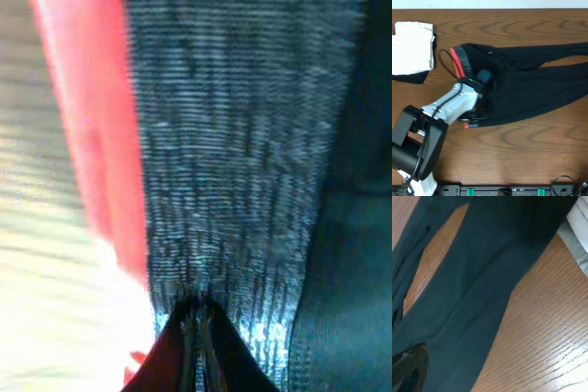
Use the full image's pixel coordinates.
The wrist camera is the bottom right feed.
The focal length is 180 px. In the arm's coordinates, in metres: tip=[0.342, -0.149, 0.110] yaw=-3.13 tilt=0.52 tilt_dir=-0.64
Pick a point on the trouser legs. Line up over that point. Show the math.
Trouser legs: at (446, 305)
Spot straight below the gripper: (558, 312)
Offset right in the image ≈ -0.172 m
Offset up in the image ≈ -0.007 m (measured in the arm's xy plane; from this camera angle, the point appears above the landing spot)
Image right, in the arm's axes = (cos(yaw), sin(yaw)) = (cos(-3.13), sin(-3.13)) = (-1.000, -0.012)
Image up, in the arm's axes = (-sin(yaw), cos(yaw)) = (0.012, -1.000)
Move = offset right × image right + offset up × image up = -0.172 × (-1.000, -0.012) + (-0.007) × (0.012, -1.000) = (0.172, 0.009) m
New position = tip + move = (0.342, -0.149) + (0.172, 0.009) = (0.514, -0.140) m
Distance to move = √(0.172² + 0.009²) = 0.172 m
Lined up before the move (within 0.02 m)? 0.172 ≥ 0.02, so no
